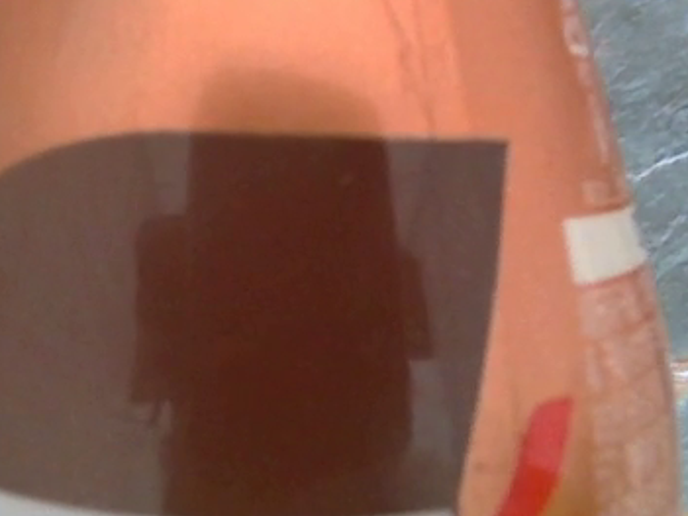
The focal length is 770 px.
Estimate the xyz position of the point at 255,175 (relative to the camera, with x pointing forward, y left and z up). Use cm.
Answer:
(4.9, 0.6, 0.5)

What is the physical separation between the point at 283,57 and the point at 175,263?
0.015 metres

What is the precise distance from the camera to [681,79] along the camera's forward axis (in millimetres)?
92

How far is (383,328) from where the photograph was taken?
0.162 feet

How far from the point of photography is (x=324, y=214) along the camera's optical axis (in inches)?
1.94

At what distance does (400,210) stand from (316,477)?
0.018 metres

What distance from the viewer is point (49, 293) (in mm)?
49

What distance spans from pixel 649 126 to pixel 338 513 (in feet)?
0.215

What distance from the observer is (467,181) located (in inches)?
2.08

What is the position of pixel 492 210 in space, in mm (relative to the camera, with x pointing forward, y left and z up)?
(53, -10, 3)

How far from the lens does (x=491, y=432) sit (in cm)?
5.2

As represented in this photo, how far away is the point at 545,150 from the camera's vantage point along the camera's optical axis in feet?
0.186

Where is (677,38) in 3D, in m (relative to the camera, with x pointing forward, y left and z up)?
(0.090, -0.038, 0.025)

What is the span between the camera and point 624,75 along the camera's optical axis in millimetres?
90

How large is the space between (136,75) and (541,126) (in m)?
0.029

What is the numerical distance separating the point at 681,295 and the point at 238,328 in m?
0.072

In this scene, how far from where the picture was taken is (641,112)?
0.092 meters
